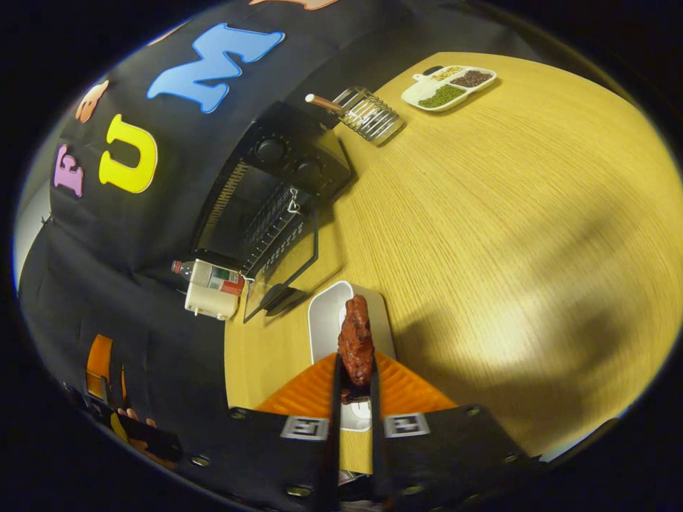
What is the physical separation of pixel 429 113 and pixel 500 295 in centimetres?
29.7

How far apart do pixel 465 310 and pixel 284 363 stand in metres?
0.283

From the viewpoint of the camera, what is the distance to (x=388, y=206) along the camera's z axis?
25.8 centimetres

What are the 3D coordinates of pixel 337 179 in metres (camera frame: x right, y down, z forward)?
(-0.007, -0.131, 0.328)

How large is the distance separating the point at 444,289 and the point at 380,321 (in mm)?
61

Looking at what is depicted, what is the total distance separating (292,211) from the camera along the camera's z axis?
1.076ft

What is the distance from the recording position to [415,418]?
60 millimetres

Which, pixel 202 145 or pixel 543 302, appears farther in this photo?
pixel 202 145

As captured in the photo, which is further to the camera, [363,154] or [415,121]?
[363,154]

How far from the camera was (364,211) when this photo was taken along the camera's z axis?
0.955 feet

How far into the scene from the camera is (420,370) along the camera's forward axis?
0.149m

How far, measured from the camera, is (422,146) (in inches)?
9.61

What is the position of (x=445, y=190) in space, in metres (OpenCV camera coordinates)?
(0.100, -0.072, 0.197)

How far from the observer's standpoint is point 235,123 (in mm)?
479

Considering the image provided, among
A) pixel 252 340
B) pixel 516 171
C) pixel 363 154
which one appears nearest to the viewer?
pixel 516 171

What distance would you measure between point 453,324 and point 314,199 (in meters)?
0.282

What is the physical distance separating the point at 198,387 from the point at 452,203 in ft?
4.724

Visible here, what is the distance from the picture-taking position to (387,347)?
17.0 centimetres

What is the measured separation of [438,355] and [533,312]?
0.255 feet

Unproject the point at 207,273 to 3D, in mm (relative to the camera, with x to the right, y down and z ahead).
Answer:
(-315, 44, 468)

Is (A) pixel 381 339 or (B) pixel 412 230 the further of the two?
(B) pixel 412 230

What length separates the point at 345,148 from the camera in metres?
0.416

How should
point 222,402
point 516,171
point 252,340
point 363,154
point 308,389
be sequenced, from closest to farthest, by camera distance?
point 308,389 → point 516,171 → point 363,154 → point 252,340 → point 222,402
